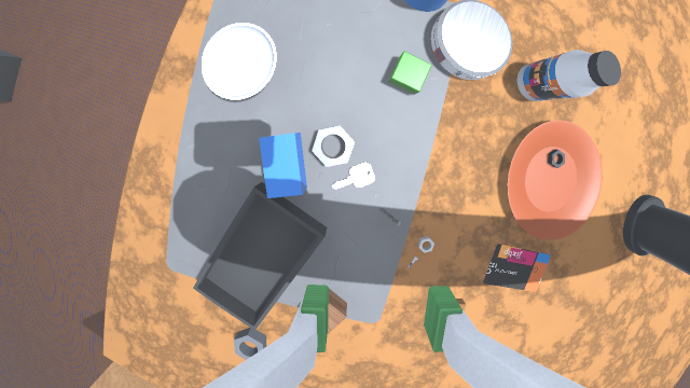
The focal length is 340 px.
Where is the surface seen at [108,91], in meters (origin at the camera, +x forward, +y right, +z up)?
(0.929, -0.796, 0.347)

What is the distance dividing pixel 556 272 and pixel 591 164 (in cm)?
14.9

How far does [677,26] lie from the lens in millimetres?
316

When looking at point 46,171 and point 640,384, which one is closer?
point 640,384

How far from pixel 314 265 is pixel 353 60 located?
233 mm

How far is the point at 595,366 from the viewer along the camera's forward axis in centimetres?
42.8

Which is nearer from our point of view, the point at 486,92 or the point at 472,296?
the point at 486,92

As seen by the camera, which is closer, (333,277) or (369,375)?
(333,277)

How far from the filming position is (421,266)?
391 mm

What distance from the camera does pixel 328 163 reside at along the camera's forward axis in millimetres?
348

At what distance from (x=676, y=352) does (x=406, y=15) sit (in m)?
0.847

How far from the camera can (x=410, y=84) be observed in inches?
12.63

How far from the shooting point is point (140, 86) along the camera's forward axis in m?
0.928

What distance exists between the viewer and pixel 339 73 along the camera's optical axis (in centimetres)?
35.0

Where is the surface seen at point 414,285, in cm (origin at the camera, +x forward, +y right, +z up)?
(39.5, 8.3, -10.9)

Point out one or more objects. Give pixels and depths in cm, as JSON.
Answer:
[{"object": "nut", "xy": [322, 155], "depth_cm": 34.6}, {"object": "bolt", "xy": [390, 217], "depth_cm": 37.4}, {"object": "key", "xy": [357, 177], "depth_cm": 36.7}, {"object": "tray", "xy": [259, 257], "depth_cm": 38.7}, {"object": "block", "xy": [284, 165], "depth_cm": 33.0}, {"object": "bottle", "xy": [568, 75], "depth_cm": 24.9}]

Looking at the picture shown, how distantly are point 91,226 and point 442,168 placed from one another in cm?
124.1

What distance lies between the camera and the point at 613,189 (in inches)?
14.53
